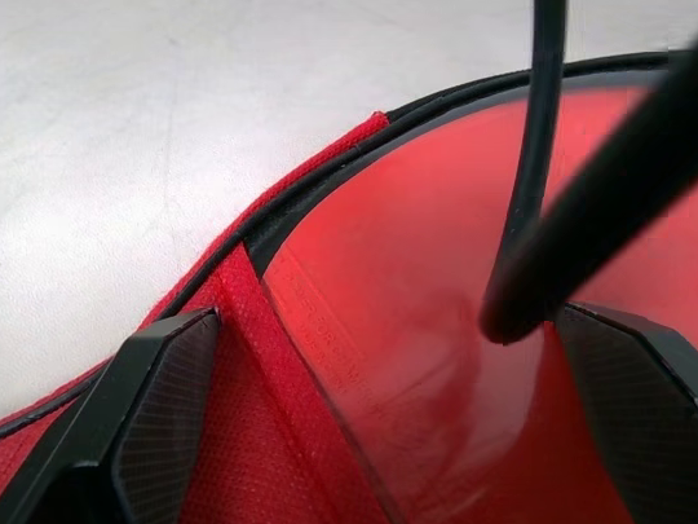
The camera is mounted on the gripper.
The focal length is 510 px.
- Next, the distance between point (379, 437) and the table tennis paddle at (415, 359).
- Looks like 1.7 centimeters.
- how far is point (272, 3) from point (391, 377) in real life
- That's roughly 14.4 centimeters.
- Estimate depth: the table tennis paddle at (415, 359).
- 10.0 centimeters, roughly.
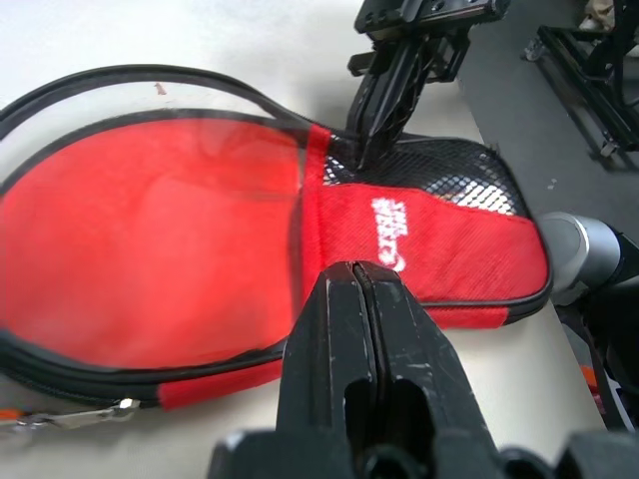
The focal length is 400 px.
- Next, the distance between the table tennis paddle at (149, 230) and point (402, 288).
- Looks like 14.6 centimeters.
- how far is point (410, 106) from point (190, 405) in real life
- That's roughly 18.6 centimeters.
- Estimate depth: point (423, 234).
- 18.8 centimeters, roughly.
